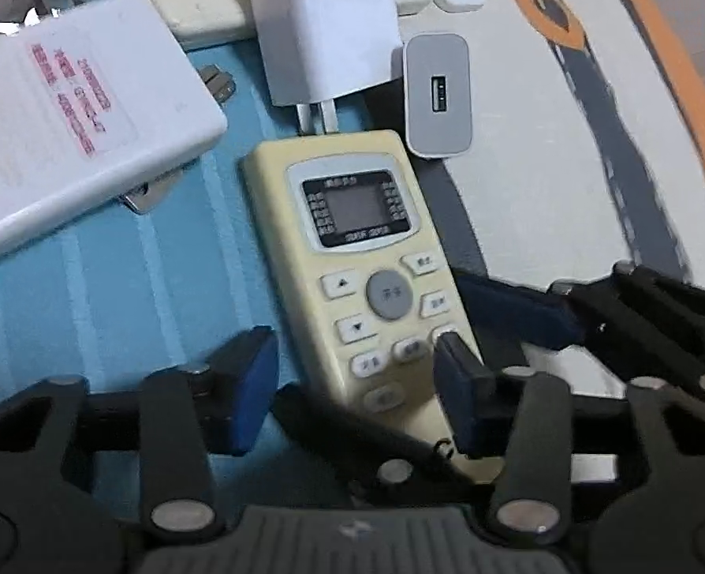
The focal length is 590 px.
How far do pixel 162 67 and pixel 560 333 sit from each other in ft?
0.469

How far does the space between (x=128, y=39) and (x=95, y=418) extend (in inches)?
4.18

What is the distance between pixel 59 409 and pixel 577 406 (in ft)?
0.288

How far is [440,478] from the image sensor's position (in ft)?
0.412

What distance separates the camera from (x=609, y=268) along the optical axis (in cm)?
27.8

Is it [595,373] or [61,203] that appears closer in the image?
[61,203]

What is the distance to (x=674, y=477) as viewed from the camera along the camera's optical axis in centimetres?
6.5

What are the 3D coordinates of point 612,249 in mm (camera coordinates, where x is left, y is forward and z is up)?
(-134, 284, 17)

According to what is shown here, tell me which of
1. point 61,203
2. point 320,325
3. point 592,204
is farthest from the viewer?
point 592,204

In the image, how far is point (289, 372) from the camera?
167 mm

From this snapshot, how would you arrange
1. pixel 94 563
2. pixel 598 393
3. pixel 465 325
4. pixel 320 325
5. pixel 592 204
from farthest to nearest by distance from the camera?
pixel 592 204
pixel 598 393
pixel 465 325
pixel 320 325
pixel 94 563

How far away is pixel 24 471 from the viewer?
6.5 cm

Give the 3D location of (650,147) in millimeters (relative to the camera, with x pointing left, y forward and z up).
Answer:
(-203, 356, 89)

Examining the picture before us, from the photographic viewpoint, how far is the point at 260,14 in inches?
6.97

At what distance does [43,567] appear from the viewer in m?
0.050

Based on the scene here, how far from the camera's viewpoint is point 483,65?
270mm

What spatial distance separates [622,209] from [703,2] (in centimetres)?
153.2

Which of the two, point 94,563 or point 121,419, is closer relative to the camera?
point 94,563

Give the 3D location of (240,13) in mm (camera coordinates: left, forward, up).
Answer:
(38, 180, 91)

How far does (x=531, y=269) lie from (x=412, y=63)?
9.9 cm

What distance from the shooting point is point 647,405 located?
89mm

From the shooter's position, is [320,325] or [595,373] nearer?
[320,325]

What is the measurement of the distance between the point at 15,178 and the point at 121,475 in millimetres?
76
